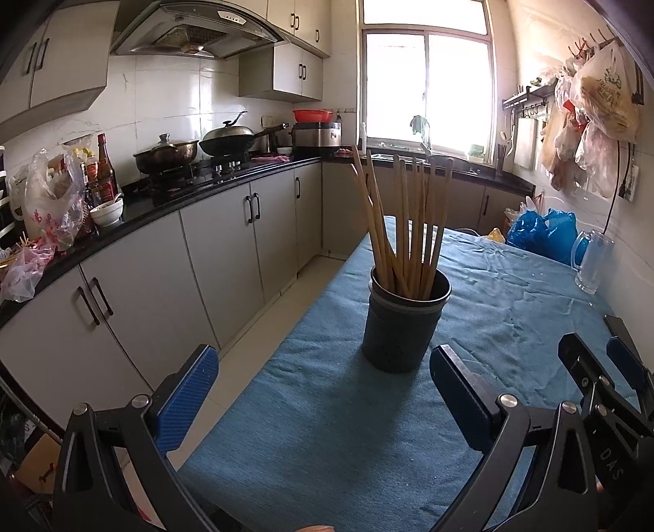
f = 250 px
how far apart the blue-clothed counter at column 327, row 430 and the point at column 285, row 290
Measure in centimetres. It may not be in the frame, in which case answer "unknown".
140.1 cm
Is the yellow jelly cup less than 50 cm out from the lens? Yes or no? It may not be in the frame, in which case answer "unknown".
unknown
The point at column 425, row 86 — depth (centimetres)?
150.6 cm
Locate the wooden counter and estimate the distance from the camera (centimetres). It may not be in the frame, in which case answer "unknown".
unknown
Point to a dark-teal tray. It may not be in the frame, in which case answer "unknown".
unknown
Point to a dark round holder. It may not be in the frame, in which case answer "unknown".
column 403, row 323
